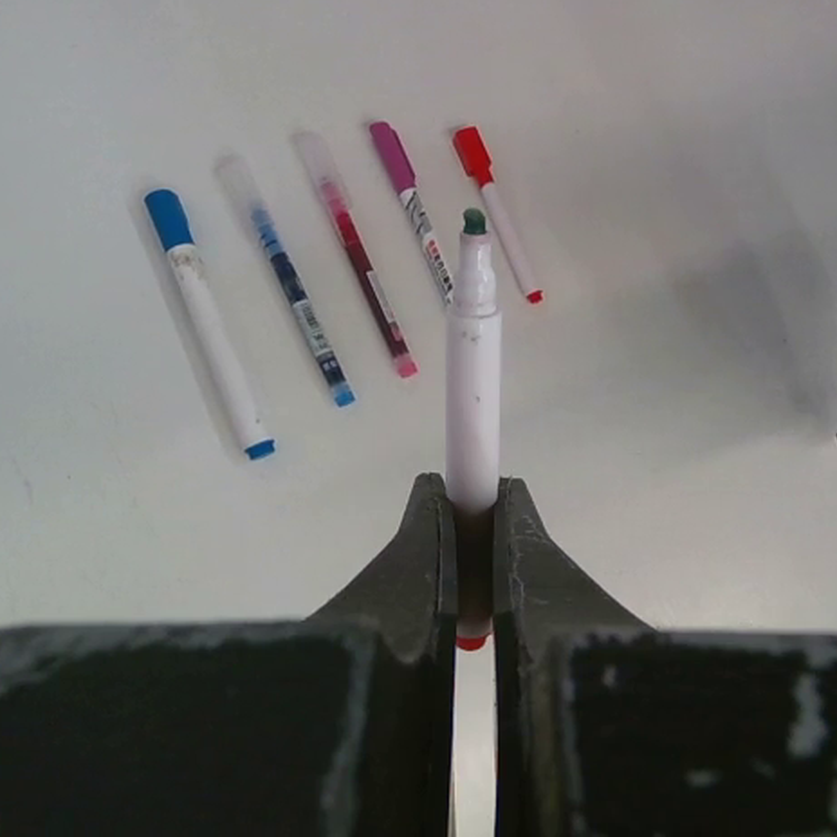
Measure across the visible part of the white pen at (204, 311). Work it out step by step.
True span ≈ 14.4 cm
Endpoints: (157, 190), (261, 457)
Span in pixels = sqrt((261 - 157)^2 + (457 - 190)^2) = 287 px
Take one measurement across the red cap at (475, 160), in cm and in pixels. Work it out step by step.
True span ≈ 3.3 cm
Endpoints: (462, 129), (485, 182)
Span in pixels = sqrt((485 - 462)^2 + (182 - 129)^2) = 58 px
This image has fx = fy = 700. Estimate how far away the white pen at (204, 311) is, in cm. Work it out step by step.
Distance = focal length * true span / span in pixels = 700 * 14.4 / 287 = 35.1 cm
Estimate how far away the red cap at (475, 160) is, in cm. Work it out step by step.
Distance = focal length * true span / span in pixels = 700 * 3.3 / 58 = 39.8 cm
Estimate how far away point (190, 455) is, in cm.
34.0
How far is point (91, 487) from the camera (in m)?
0.33
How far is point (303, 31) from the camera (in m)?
0.39
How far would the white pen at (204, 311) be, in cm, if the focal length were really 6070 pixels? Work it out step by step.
Distance = focal length * true span / span in pixels = 6070 * 14.4 / 287 = 304.6 cm
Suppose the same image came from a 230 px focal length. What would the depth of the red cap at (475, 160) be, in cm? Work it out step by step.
Distance = focal length * true span / span in pixels = 230 * 3.3 / 58 = 13.1 cm
